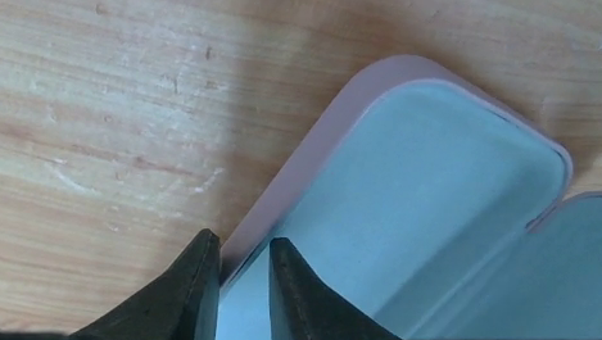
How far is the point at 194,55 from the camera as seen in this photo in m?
0.148

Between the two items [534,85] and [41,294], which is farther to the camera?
[41,294]

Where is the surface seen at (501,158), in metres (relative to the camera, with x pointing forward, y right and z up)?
(0.157, 0.054, 0.003)

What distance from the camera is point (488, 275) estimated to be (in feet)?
0.551

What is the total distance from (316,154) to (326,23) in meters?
0.034

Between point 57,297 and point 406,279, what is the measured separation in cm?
11.8

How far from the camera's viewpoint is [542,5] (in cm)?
14.4

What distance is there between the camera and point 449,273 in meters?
0.174

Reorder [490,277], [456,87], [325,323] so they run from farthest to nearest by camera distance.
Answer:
[490,277]
[456,87]
[325,323]

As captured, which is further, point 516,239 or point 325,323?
point 516,239

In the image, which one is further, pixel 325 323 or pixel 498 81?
pixel 498 81

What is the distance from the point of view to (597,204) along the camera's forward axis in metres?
0.145

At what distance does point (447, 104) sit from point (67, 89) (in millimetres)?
104

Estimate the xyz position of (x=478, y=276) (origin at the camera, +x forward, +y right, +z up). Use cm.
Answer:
(17.0, 5.2, -3.2)

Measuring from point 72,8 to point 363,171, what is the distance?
0.291ft

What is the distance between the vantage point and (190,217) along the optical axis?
17.1 cm

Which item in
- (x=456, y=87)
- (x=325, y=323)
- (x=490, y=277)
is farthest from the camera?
(x=490, y=277)

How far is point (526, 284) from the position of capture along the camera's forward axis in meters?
0.155

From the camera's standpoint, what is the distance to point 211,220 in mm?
172

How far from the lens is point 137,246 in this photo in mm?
176

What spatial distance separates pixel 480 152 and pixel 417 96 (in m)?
0.025

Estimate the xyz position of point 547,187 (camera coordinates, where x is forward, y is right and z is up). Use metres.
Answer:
(0.159, 0.067, -0.005)

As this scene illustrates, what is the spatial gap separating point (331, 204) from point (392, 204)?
1.7 centimetres
